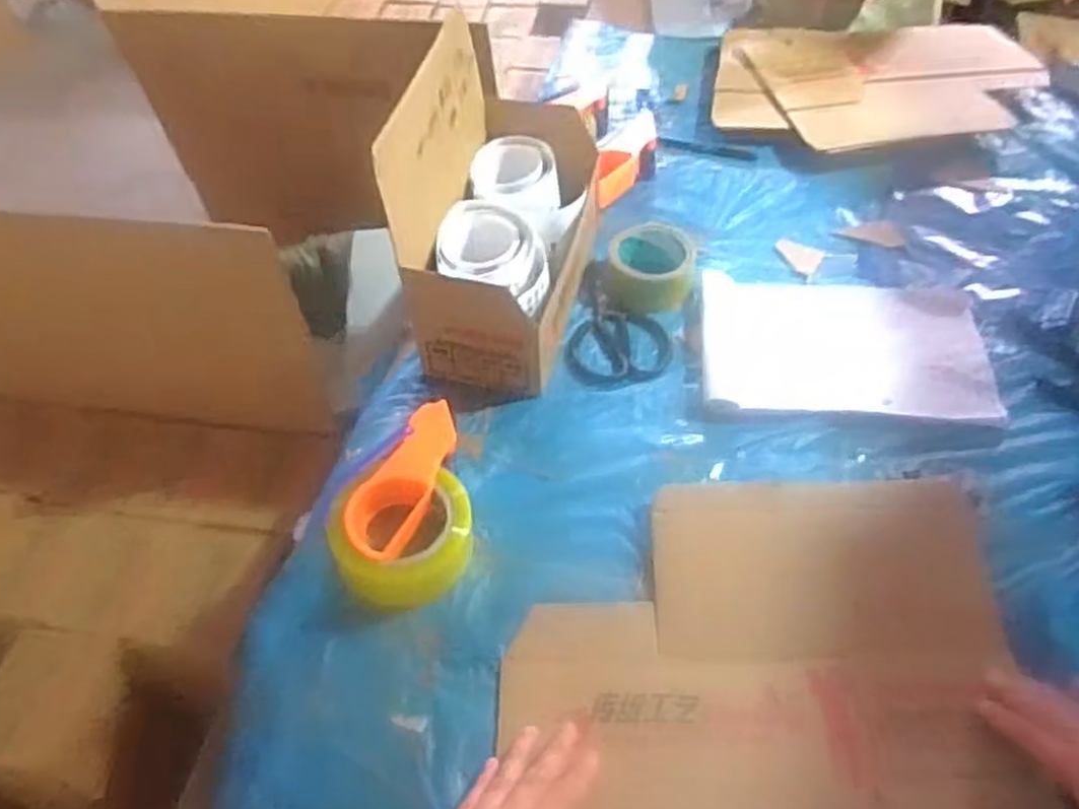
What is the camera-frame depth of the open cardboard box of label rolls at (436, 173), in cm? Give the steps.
Opposite edges: (462, 17), (476, 395)
Real size parallel to the image plane ≈ 36.7 cm
Apparent size = √((476 − 462)² + (395 − 17)²) = 378 px
Focal length ≈ 810 px
Distance = focal length × real size / apparent size = 810 × 36.7 / 378 = 78.6 cm
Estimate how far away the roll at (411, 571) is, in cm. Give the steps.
Opposite edges: (327, 540), (474, 540)
Real size parallel to the image plane ≈ 11.9 cm
Apparent size = 474 − 327 = 147 px
Distance = focal length × real size / apparent size = 810 × 11.9 / 147 = 65.6 cm
